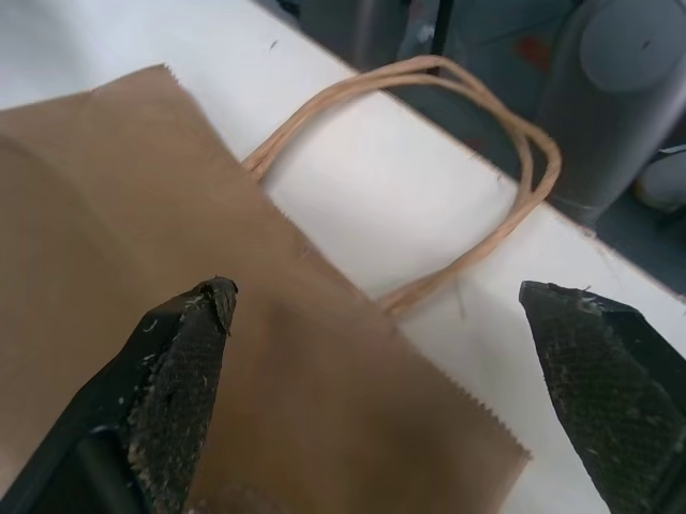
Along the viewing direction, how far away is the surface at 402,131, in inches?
6
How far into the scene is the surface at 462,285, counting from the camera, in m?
0.14
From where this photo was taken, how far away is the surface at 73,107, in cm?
15
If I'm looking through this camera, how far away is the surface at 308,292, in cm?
14
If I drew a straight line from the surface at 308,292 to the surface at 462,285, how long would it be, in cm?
5
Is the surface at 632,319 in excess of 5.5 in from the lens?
No.
